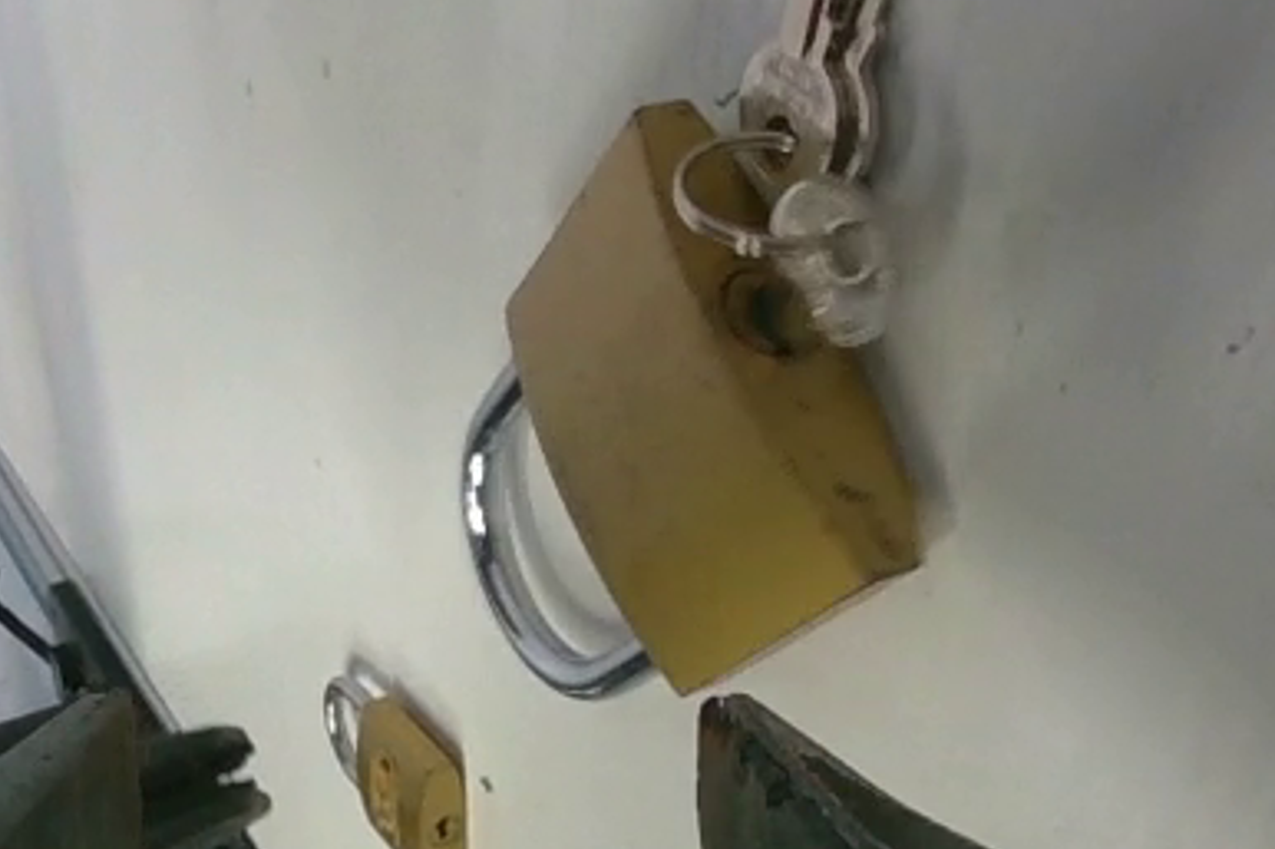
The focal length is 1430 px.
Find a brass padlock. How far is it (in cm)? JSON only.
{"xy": [721, 457], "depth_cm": 17.2}
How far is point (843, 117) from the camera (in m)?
0.16
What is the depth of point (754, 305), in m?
0.17
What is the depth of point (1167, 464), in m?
0.14
